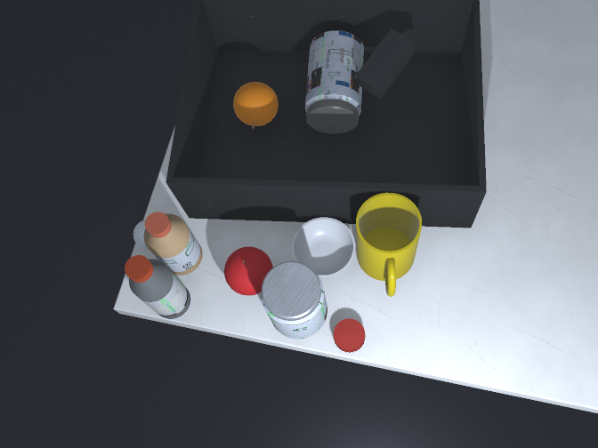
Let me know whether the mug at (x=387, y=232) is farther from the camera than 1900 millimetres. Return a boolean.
False
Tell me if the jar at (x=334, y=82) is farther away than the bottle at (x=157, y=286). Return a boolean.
True
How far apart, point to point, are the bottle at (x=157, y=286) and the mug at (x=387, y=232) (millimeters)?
322 millimetres
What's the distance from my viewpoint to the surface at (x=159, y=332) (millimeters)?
1843 millimetres
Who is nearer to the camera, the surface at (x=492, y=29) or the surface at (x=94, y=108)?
The surface at (x=492, y=29)
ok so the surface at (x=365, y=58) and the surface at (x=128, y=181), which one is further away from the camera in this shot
The surface at (x=128, y=181)
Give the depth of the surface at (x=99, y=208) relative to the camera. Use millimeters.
2010 millimetres
